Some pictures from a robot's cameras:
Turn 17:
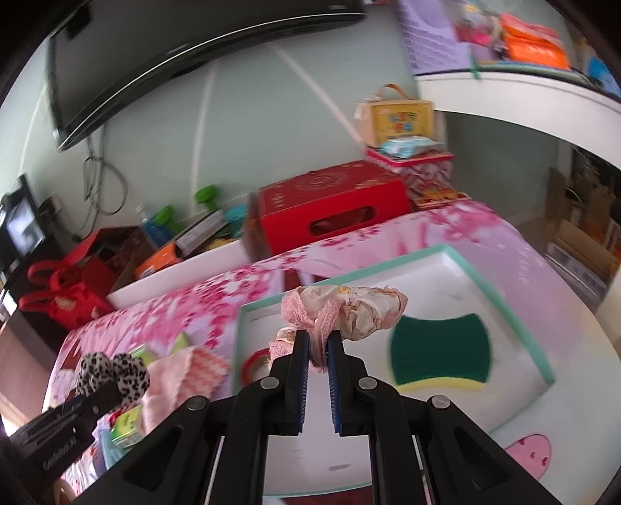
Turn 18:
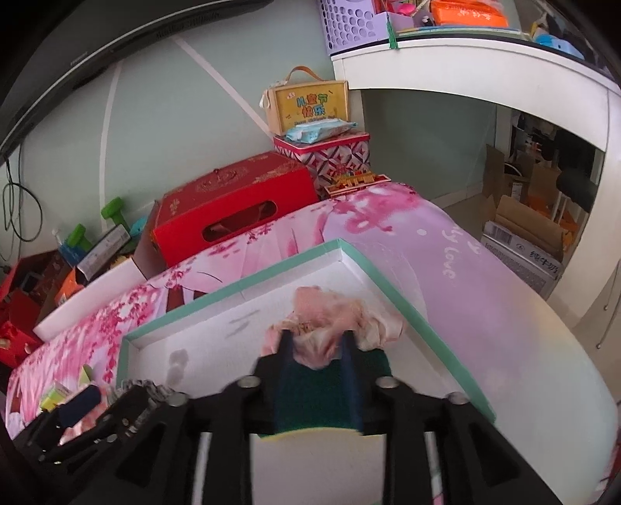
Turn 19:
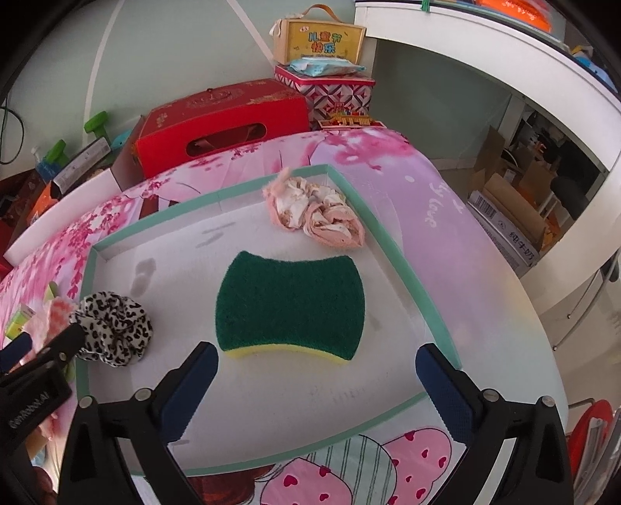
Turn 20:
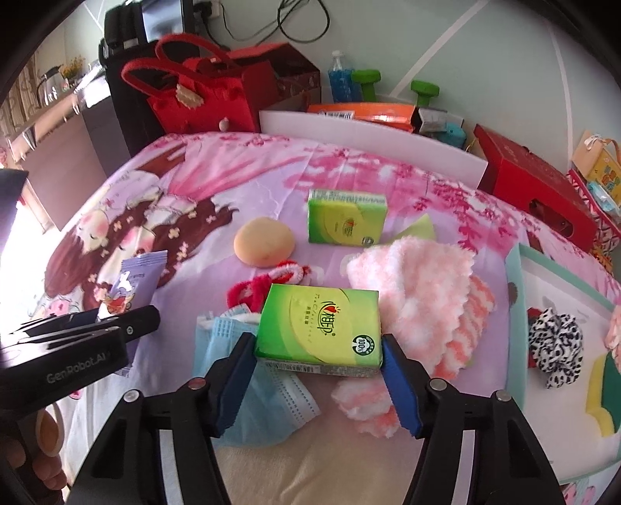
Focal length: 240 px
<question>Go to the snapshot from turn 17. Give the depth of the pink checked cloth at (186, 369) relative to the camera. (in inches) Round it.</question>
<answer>about 9 inches</answer>
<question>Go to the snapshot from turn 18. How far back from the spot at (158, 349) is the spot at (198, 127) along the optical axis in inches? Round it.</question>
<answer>about 11 inches</answer>
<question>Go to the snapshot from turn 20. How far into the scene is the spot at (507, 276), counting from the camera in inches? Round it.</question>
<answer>about 8 inches</answer>
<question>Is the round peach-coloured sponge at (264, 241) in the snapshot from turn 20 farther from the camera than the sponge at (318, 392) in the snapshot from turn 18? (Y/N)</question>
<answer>Y</answer>
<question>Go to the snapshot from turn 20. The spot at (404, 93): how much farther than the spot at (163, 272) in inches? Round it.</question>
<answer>about 11 inches</answer>
